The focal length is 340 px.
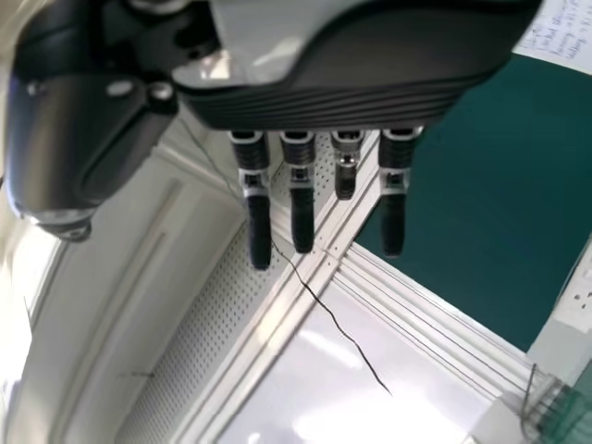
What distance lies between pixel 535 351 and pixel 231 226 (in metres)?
0.90

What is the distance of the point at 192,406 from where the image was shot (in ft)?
3.06

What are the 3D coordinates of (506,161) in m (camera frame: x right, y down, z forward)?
(0.415, -0.119, 0.705)

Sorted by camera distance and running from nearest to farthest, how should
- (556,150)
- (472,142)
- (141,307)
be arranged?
1. (556,150)
2. (472,142)
3. (141,307)

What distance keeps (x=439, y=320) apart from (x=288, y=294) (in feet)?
1.32

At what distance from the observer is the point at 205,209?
1.00 meters

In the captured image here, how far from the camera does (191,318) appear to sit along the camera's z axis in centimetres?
106.3

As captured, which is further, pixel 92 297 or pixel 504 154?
pixel 92 297

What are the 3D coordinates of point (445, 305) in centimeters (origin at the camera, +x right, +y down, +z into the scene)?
(25.7, 18.7, 67.2)

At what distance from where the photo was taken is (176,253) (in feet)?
3.27

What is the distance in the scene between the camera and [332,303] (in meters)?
0.82

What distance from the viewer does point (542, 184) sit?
2.116 ft

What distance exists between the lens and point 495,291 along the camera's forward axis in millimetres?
625

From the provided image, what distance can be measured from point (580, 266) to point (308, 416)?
0.67 m

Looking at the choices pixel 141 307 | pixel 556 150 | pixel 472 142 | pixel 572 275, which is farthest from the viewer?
pixel 141 307

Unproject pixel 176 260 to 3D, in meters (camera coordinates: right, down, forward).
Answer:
(-0.441, 0.140, 1.003)

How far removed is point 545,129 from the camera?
26.77 inches

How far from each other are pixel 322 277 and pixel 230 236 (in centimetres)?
38.7

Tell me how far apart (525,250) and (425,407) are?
372mm

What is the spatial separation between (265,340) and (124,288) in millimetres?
455

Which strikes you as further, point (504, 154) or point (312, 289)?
point (312, 289)

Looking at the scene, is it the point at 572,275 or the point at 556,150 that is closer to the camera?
the point at 572,275

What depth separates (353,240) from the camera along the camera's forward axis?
852 mm
